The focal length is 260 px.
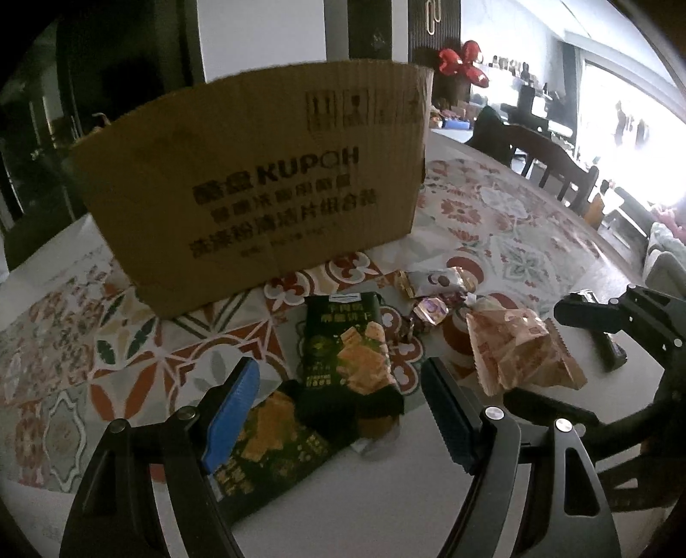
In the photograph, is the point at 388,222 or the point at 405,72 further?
the point at 388,222

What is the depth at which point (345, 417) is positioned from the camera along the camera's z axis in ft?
0.381

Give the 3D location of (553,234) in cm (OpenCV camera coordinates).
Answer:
(27.1, -7.3, 24.7)

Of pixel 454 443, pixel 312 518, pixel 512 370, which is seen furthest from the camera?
pixel 512 370

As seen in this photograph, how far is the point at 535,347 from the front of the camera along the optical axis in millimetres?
119

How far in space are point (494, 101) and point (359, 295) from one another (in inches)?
138.38

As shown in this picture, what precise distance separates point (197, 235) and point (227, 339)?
0.073m

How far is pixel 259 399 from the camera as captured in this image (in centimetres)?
14.0

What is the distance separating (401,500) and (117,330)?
25.2 centimetres

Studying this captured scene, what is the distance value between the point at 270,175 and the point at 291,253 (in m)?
0.065

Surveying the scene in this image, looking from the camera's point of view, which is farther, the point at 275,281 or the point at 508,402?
the point at 275,281

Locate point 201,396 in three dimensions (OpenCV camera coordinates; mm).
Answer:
(-87, 66, 140)

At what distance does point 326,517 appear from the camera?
9.5 centimetres

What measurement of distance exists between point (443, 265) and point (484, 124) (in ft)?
1.968

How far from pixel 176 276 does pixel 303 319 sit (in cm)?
9.4

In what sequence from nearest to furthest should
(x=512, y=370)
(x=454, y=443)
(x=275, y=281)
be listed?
(x=454, y=443)
(x=512, y=370)
(x=275, y=281)

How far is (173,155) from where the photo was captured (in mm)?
101

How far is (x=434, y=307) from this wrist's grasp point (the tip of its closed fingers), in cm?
7.3

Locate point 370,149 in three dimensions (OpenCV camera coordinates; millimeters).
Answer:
(20, -91, 151)

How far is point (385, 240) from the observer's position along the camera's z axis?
22.5cm

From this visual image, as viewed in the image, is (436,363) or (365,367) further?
(365,367)

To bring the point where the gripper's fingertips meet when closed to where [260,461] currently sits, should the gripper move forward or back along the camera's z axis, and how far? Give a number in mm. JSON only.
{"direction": "back", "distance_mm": 26}

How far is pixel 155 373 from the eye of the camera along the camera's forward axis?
148 millimetres

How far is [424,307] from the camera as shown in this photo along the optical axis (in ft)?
0.531

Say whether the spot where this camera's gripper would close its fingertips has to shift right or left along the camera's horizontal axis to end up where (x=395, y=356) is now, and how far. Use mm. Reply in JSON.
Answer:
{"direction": "right", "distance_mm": 35}

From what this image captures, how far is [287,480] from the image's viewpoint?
0.324ft

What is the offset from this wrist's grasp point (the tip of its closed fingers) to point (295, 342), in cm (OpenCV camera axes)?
(-2.8, -0.2, 3.6)
